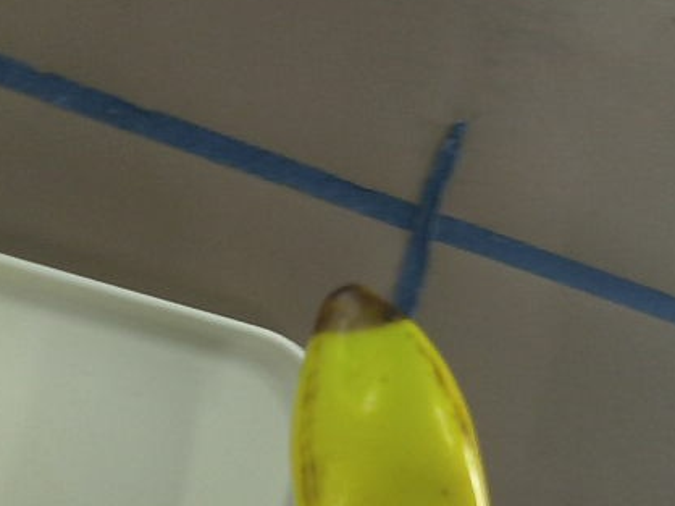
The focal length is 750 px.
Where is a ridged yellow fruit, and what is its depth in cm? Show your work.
Position in the image: (388, 468)
Opposite edges: (296, 492), (483, 474)
Apparent size = √((483 − 296)² + (492 − 474)²) = 188 px
Physical size ≈ 3.1 cm
Distance from the camera = focal length × physical size ÷ apparent size = 750 × 3.1 ÷ 188 = 12.4 cm
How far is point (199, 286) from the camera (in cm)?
23.2
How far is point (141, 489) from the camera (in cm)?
22.5
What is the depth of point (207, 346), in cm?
22.9
